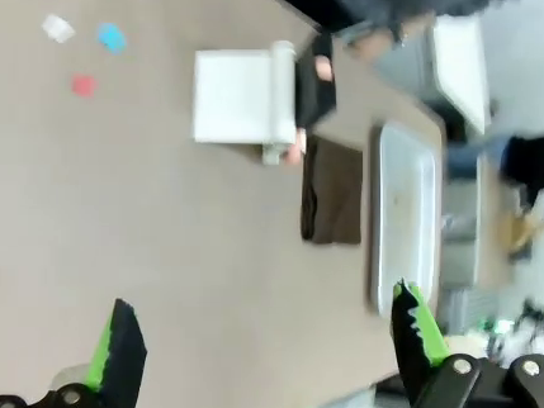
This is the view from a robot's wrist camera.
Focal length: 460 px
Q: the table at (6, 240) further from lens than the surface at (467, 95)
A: No.
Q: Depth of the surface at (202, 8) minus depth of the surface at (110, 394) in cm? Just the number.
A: 40.8
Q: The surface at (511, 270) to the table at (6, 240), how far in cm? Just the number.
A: 285.4
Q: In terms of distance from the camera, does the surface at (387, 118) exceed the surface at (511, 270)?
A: No.
